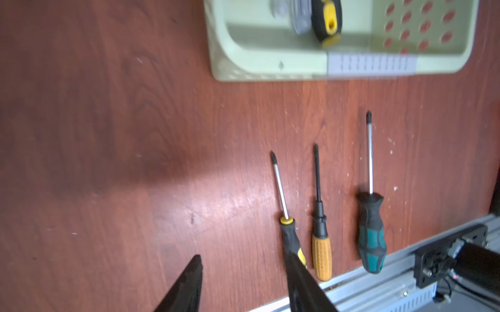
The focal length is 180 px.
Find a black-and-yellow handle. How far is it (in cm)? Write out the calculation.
Position in the image: (329, 15)
Endpoints: (312, 23), (342, 23)
Size in pixels = 342 − 312 = 30 px
Real size ≈ 2.9 cm
Depth = focal length × real size ÷ size in pixels = 180 × 2.9 ÷ 30 = 17.4 cm
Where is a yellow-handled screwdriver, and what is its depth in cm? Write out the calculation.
Position in the image: (322, 248)
Endpoints: (313, 149), (324, 280)
Size in pixels = √((324 − 313)² + (280 − 149)²) = 131 px
Real size ≈ 15.5 cm
Depth = focal length × real size ÷ size in pixels = 180 × 15.5 ÷ 131 = 21.3 cm
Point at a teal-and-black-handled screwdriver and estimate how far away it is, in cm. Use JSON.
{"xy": [372, 247], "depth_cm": 22.9}
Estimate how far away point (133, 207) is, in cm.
16.0
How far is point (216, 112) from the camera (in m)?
0.169
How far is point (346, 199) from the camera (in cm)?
23.6
